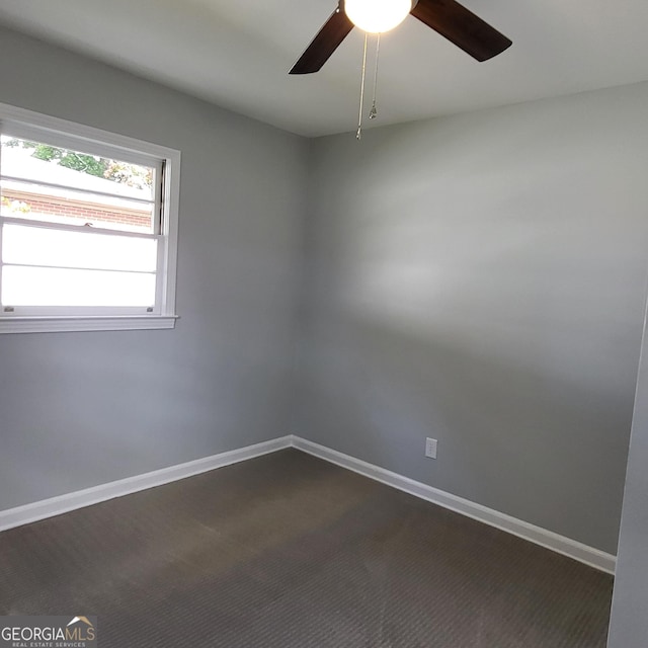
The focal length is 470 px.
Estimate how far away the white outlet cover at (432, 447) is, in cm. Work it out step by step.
Opposite edges: (431, 438), (430, 458)
Physical size ≈ 13.8 cm
Size in pixels = sqrt((431 - 430)^2 + (458 - 438)^2) = 20 px
Depth = focal length * physical size / size in pixels = 470 * 13.8 / 20 = 324.3 cm
